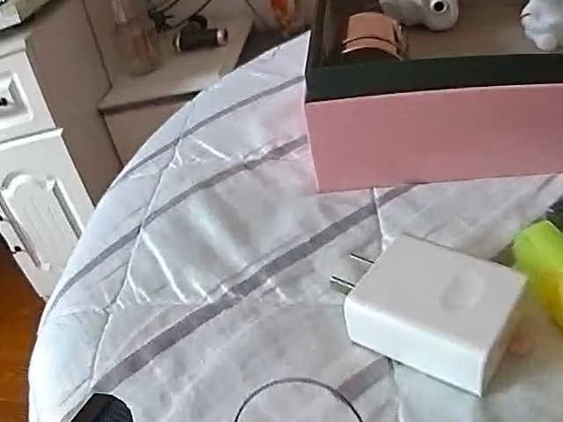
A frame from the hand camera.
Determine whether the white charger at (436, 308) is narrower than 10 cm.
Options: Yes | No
Yes

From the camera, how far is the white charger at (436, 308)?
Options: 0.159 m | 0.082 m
0.159 m

